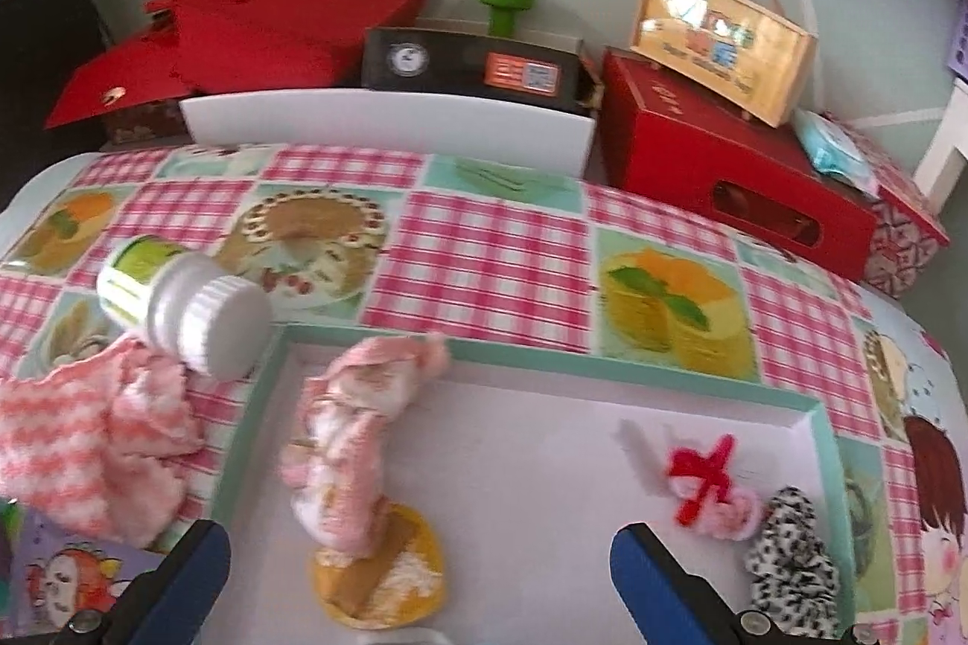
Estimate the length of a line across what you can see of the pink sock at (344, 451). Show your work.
Physical size ≈ 8.1 cm
Edges: (311, 535), (391, 335)
Apparent size = √((391 − 311)² + (535 − 335)²) = 215 px
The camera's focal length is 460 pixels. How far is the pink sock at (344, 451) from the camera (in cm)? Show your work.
Depth = focal length × physical size ÷ apparent size = 460 × 8.1 ÷ 215 = 17.3 cm
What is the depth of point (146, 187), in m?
0.33
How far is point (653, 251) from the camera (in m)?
0.27
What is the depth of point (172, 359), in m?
0.23
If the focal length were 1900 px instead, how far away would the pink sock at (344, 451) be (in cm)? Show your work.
Depth = focal length × physical size ÷ apparent size = 1900 × 8.1 ÷ 215 = 71.6 cm
